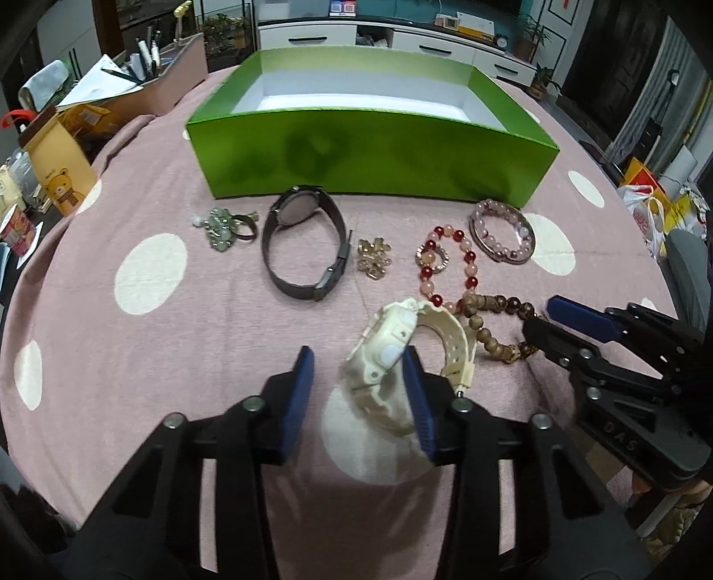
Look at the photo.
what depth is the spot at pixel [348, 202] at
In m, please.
Approx. 0.201 metres.
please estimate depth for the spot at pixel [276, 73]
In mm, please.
Approx. 260 millimetres.
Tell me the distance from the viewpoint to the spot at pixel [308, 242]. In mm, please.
Approx. 181 millimetres.
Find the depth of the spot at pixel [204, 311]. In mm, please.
Approx. 151 millimetres.
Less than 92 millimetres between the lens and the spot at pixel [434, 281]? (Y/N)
N.
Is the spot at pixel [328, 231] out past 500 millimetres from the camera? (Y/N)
N.
